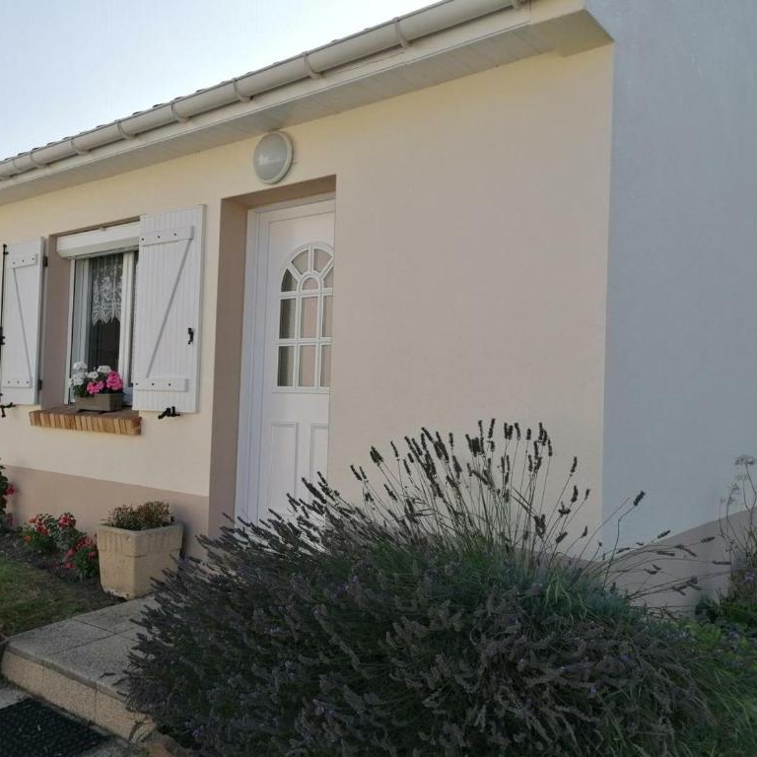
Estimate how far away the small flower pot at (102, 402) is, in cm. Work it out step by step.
Opposite edges: (74, 405), (124, 401)
True span ≈ 39.0 cm
Apparent span = √((124 - 74)² + (405 - 401)²) = 50 px
Focal length ≈ 740 px
Distance from the camera = focal length × true span / apparent span = 740 × 39.0 / 50 = 577.2 cm
